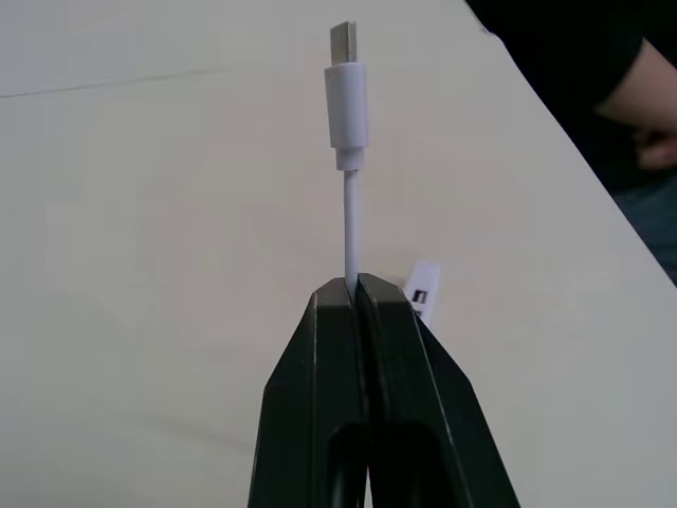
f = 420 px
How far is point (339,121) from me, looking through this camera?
It's 8.7 cm away.
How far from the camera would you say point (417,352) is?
Point (417,352) sits about 6.6 cm away.
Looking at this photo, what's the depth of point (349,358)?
It's roughly 6.4 cm from the lens.
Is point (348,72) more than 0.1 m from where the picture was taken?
No
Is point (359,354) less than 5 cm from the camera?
No
